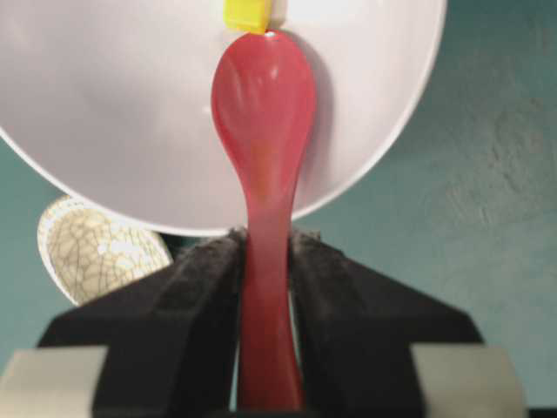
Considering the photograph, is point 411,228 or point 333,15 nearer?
point 333,15

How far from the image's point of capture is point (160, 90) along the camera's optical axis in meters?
0.218

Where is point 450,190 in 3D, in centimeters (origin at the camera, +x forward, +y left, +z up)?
(25.7, -7.9, 1.2)

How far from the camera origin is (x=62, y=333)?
0.080m

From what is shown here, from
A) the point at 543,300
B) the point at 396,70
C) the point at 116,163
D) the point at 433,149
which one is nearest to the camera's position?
the point at 396,70

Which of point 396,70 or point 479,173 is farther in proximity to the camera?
point 479,173

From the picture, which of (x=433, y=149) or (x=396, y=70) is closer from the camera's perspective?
(x=396, y=70)

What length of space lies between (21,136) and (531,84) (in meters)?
0.194

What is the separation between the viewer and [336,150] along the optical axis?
0.651 feet

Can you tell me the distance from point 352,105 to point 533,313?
0.163 meters

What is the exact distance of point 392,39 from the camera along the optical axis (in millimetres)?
183

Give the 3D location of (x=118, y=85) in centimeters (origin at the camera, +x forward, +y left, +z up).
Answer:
(21.3, 5.9, 4.9)

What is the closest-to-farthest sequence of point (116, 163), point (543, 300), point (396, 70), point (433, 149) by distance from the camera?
point (396, 70), point (116, 163), point (433, 149), point (543, 300)

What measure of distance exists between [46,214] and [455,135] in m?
0.182

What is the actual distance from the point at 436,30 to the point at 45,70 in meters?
0.131

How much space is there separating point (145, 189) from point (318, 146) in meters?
0.064

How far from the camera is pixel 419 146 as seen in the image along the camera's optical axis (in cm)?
24.7

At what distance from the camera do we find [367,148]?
7.36 inches

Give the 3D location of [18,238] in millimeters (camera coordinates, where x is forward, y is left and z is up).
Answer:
(294, 133, -11)

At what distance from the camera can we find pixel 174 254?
0.929 feet

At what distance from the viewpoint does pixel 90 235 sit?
276 mm

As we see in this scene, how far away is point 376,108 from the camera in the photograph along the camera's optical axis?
0.618 feet

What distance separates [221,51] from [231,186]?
5.4 cm
